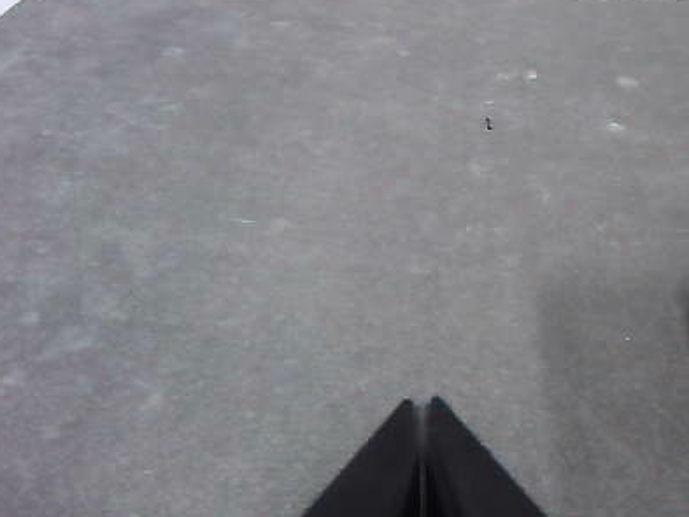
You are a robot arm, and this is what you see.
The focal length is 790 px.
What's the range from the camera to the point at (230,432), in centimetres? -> 28.3 cm.
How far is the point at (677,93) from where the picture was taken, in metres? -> 0.522 m.
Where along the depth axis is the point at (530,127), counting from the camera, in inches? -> 18.8 in.
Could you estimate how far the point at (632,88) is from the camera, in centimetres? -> 52.6 cm.
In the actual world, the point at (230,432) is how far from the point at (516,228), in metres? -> 0.178 m.
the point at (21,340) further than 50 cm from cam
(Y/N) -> N.
